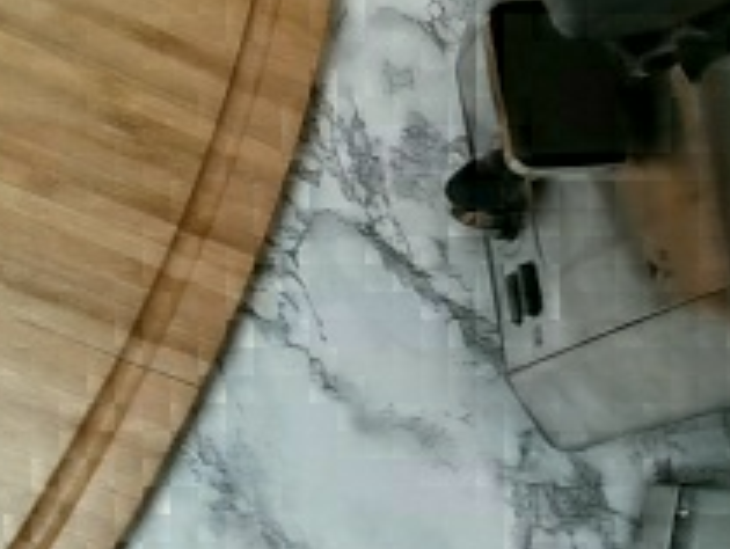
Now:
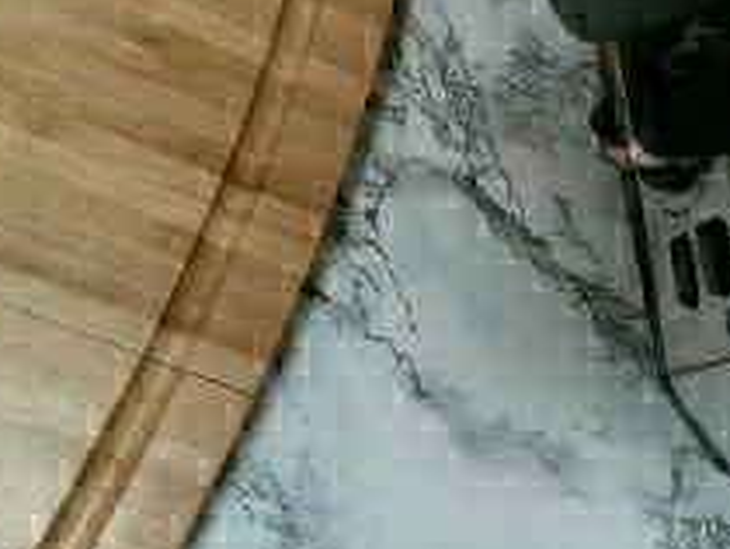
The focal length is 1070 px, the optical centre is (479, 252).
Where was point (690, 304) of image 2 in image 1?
[517, 323]
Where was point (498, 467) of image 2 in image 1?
[386, 442]
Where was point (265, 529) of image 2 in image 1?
[209, 486]
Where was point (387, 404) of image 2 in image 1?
[302, 395]
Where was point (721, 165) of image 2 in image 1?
[530, 221]
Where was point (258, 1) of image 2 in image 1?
[207, 95]
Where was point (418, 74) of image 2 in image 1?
[331, 146]
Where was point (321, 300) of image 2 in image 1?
[253, 317]
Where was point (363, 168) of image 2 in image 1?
[286, 217]
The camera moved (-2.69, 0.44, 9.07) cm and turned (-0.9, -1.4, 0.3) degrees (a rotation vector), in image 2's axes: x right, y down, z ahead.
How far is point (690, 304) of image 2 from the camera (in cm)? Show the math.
Match in image 1: (517, 323)
Lens distortion: small
Without the rotation = (517, 323) rotated by (0.9, 1.4, -0.3) degrees = (543, 306)
Parallax in x = 543 - 690 = -147 px
Pixels from centre = 543 - 479 = 64 px
Depth = (focal length · move right - pixels from centre · move ahead) / parallax = (1070 · (-2.69) - 64 · 9.07) / (-147) = (-2878.3 - 580.48) / (-147) = -3458.78 / (-147) = 23.5 cm
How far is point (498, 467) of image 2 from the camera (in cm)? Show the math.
Match in image 1: (386, 442)
Lens distortion: small
Without the rotation = (386, 442) rotated by (0.9, 1.4, -0.3) degrees = (413, 425)
Parallax in x = 413 - 498 = -85 px
Pixels from centre = 413 - 479 = -66 px
Depth = (focal length · move right - pixels from centre · move ahead) / parallax = (1070 · (-2.69) - (-66) · 9.07) / (-85) = (-2878.3 - (-598.62)) / (-85) = -2279.68 / (-85) = 26.8 cm
